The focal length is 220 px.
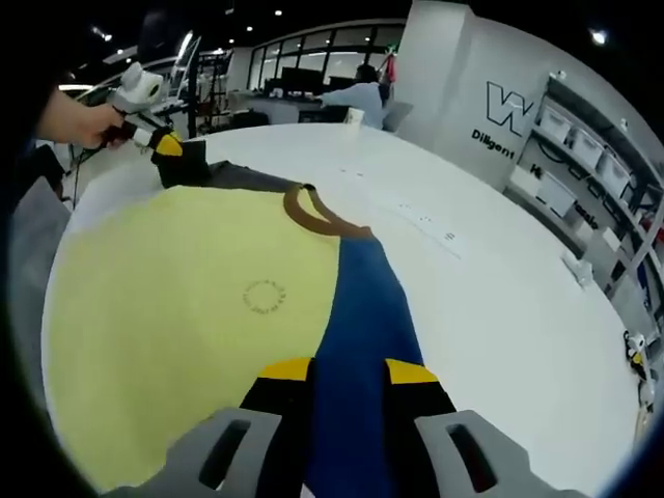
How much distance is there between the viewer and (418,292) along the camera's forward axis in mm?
213

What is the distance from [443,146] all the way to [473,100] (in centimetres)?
71.4

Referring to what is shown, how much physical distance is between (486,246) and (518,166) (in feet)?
5.37

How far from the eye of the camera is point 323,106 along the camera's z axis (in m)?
1.83

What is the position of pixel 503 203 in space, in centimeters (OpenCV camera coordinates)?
(52.3, -18.3, 56.6)

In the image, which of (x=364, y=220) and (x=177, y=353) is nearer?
(x=177, y=353)

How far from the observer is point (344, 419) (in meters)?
0.10

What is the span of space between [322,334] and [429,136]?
99.46 inches

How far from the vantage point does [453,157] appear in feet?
6.84

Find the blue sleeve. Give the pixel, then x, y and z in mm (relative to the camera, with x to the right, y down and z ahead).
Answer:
(363, 311), at (16, 41, 171)

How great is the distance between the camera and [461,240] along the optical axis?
31.1 cm

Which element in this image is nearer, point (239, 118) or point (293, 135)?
point (293, 135)

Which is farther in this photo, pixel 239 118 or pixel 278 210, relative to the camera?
pixel 239 118

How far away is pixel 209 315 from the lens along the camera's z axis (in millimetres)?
147

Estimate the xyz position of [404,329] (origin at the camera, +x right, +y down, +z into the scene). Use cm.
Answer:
(4.7, 5.5, 16.2)

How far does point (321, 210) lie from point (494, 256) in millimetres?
283

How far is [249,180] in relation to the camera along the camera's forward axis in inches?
12.06

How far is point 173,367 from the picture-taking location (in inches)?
4.30
